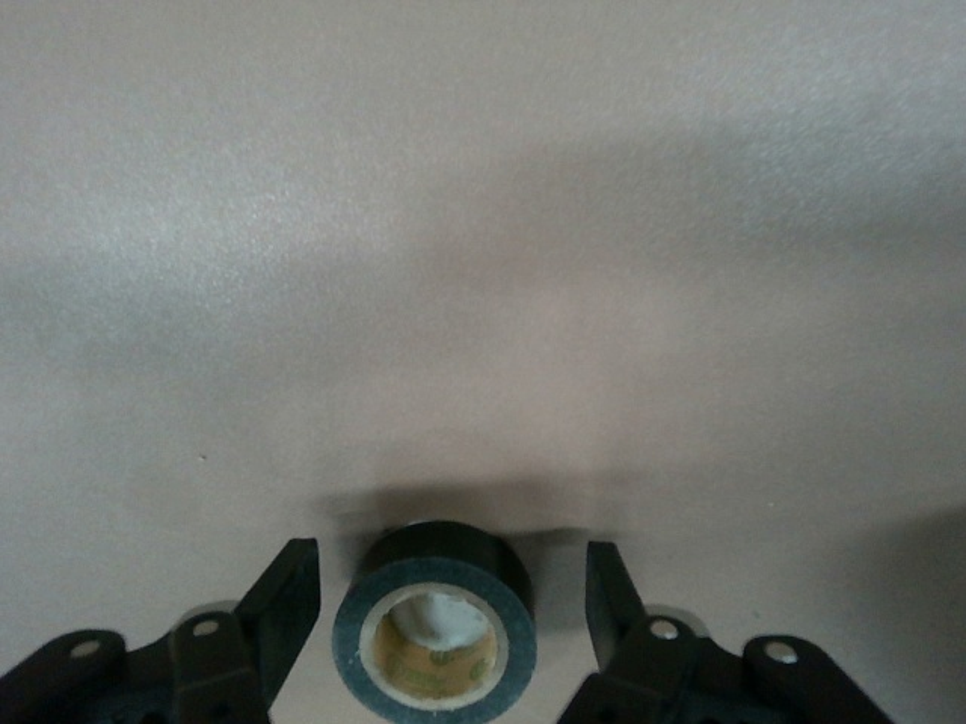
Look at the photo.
To line the gripper up with the tape roll, it should move 0.4 centimetres left and 0.9 centimetres down.
